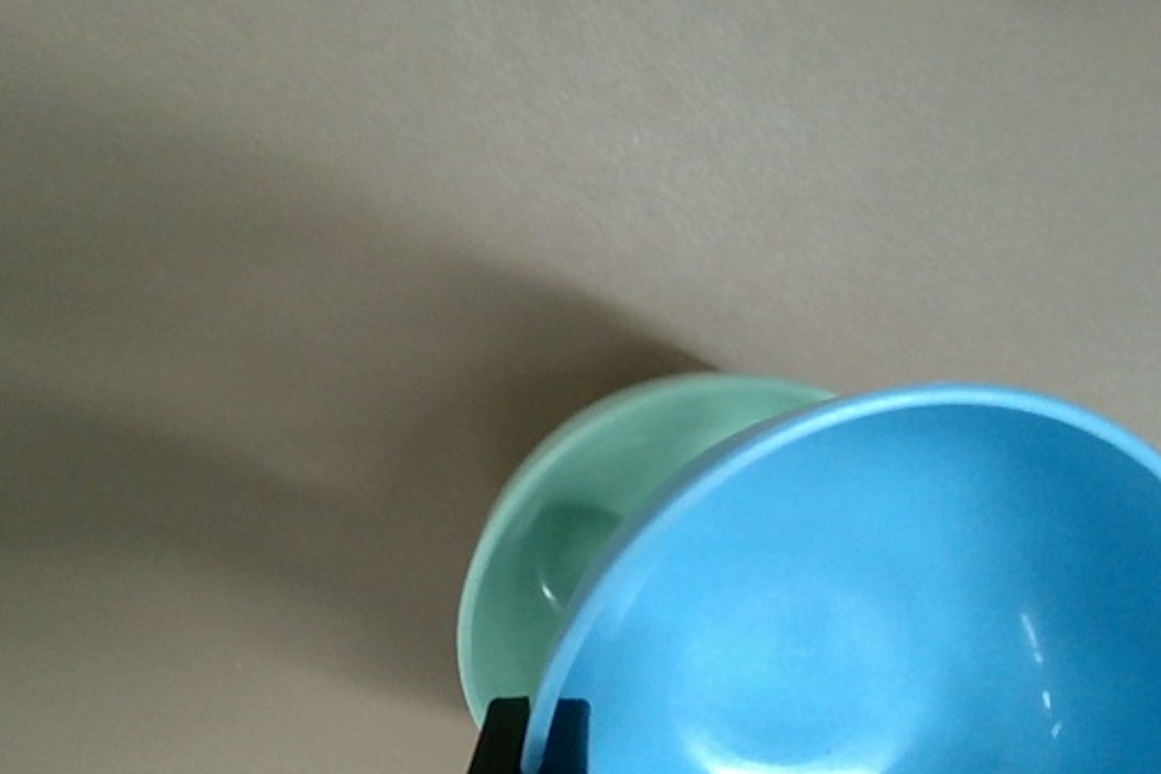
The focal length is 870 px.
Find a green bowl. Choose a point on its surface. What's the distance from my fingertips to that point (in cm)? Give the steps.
Where the fingertips would meet: pixel (537, 749), depth: about 16.4 cm
Green bowl: pixel (621, 448), depth: about 23.0 cm
Forward = object depth - fingertip depth = 23.0 - 16.4 = 6.6 cm
Right of the fingertips: about 1.8 cm
Down from the fingertips: about -5.6 cm
Total distance = sqrt(forward^2 + right^2 + down^2) = sqrt(6.6^2 + 1.8^2 + (-5.6)^2) = 8.8 cm
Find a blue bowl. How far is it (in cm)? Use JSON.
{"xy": [937, 630], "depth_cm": 18.0}
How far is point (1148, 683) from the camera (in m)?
0.159
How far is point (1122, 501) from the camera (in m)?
0.147
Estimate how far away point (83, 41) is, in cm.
20.2
